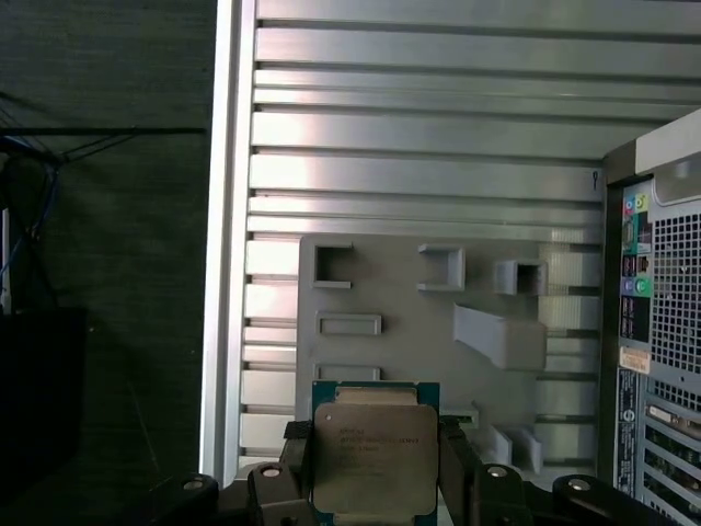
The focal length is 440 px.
**Report the depth difference of the point at (191, 305) with respect to the cpu at (375, 443). Reply in plain English.**
Subtracting the depth of the cpu at (375, 443) from that of the point at (191, 305) gives 110.9 cm.

**is the point at (136, 386) further away than 300 cm from cam
Write 1 for yes and 0 for no.**
0

**How far away does the point at (279, 163) sit from the point where this was shot? Reply in plain English.**
In this image, the depth of the point at (279, 163) is roughly 40.4 cm.

**How much depth separates the point at (572, 331) from the point at (57, 229)? Reply in plain English.**
Depth-wise, the point at (57, 229) exceeds the point at (572, 331) by 86.4 cm.

**Verify: the point at (611, 357) has smaller depth from the camera than the point at (131, 437). Write 1 for yes and 0 for no.**
1

